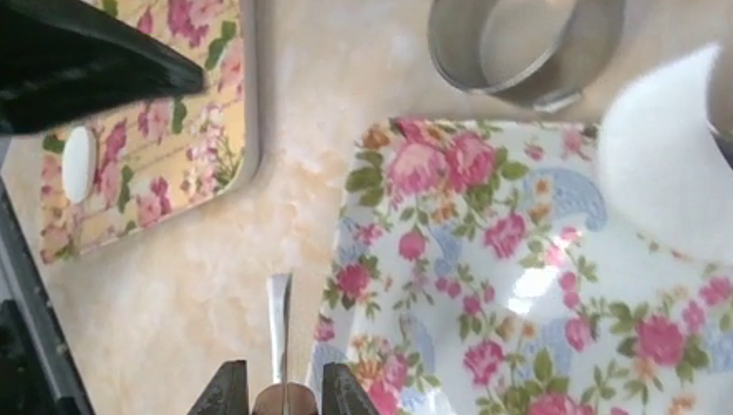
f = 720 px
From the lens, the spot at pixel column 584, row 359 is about 27.3 centimeters away.
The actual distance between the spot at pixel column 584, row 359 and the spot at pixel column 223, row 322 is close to 23.9 centimeters.
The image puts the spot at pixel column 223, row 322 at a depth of 43.8 centimeters.
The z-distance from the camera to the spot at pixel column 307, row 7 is 43.0 centimeters.
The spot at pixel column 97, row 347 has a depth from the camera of 54.8 centimeters.
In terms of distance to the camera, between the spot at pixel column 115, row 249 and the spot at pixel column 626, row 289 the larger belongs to the spot at pixel column 115, row 249.
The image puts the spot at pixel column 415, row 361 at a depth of 32.6 centimeters.
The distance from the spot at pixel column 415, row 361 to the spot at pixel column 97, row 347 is 32.7 centimeters.
